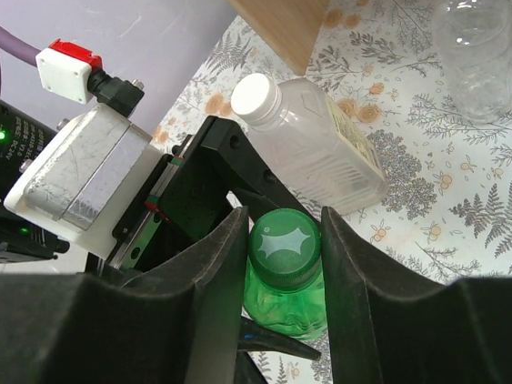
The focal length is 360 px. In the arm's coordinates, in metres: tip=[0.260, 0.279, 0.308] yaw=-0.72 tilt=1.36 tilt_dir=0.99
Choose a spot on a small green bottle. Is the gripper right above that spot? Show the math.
Small green bottle: pixel (285, 283)
Where the gripper would land: (436, 292)
Offset right in the image ≈ -0.001 m
Offset up in the image ≈ -0.026 m, after correcting for the viewing angle (in raw pixels, the point is above the landing spot)
Image right, in the arm's axes = (cos(yaw), sin(yaw)) = (cos(-0.72), sin(-0.72)) = (0.752, -0.659)
Image up, in the arm's axes = (-sin(yaw), cos(yaw)) = (0.659, 0.752)
Move = offset right × image right + offset up × image up = -0.001 × (0.752, -0.659) + (-0.026) × (0.659, 0.752) = (-0.018, -0.019) m
Target = tip + move = (0.260, 0.279) + (-0.018, -0.019) = (0.242, 0.260) m
Distance to move = √((-0.018)² + (-0.019)²) = 0.026 m
Lined up (within 0.02 m)? 0.026 ≥ 0.02, so no
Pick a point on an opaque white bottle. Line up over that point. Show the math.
Opaque white bottle: pixel (309, 143)
Where the gripper would land: (436, 292)
Offset right in the image ≈ -0.052 m
Offset up in the image ≈ 0.108 m
Image right, in the arm's axes = (cos(yaw), sin(yaw)) = (cos(-0.72), sin(-0.72)) = (0.752, -0.659)
Image up, in the arm's axes = (-sin(yaw), cos(yaw)) = (0.659, 0.752)
Move = offset right × image right + offset up × image up = -0.052 × (0.752, -0.659) + 0.108 × (0.659, 0.752) = (0.032, 0.115) m
Target = tip + move = (0.260, 0.279) + (0.032, 0.115) = (0.292, 0.394) m
Distance to move = √(0.032² + 0.115²) = 0.119 m
Lined up before the move (within 0.02 m)? 0.119 ≥ 0.02, so no
